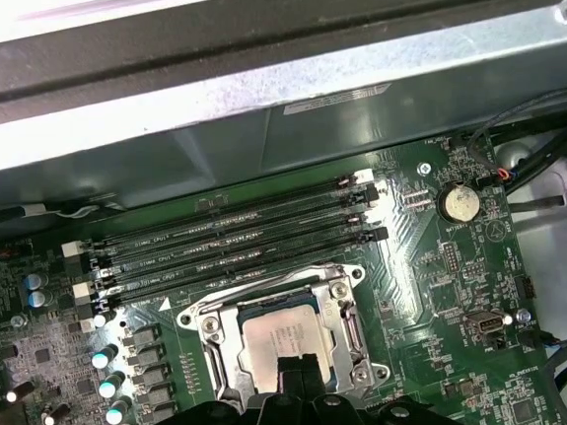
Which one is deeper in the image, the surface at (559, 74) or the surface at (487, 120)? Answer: As for the surface at (487, 120) and the surface at (559, 74), the farther away is the surface at (487, 120).
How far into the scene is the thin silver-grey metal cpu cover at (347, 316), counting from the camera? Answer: The camera is separated from the thin silver-grey metal cpu cover at (347, 316) by 0.206 m.
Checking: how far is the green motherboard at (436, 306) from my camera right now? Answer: From the lens, the green motherboard at (436, 306) is about 0.217 m away.
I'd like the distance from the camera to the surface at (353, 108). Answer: The surface at (353, 108) lies at roughly 0.124 m from the camera.
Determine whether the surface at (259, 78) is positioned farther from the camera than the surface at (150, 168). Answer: No
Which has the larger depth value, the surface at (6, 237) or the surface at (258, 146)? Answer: Between the surface at (6, 237) and the surface at (258, 146), the more distant from the lens is the surface at (6, 237).
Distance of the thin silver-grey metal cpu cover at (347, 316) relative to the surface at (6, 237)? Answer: The actual distance between the surface at (6, 237) and the thin silver-grey metal cpu cover at (347, 316) is close to 0.177 m.
